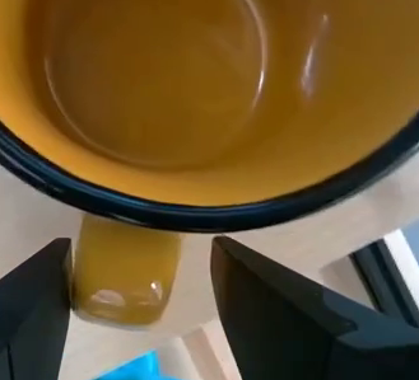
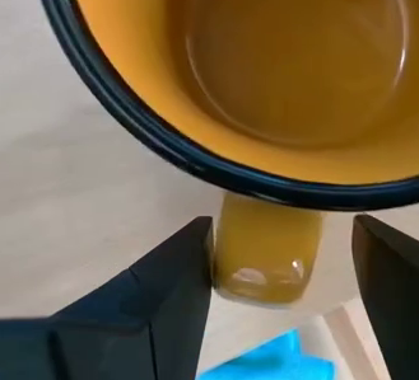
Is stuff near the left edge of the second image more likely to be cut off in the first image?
yes
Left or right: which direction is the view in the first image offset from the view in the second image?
right
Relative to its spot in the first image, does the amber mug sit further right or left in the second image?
right
